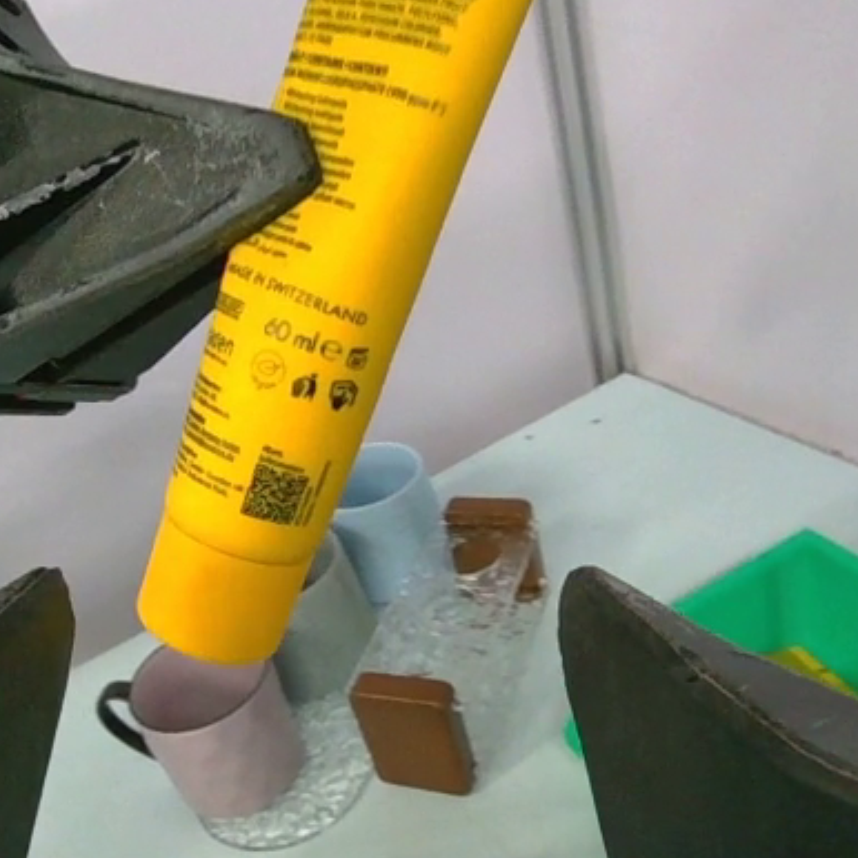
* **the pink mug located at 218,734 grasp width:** 11.8 centimeters
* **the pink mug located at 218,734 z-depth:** 54.3 centimeters
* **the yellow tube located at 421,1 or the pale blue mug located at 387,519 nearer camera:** the yellow tube
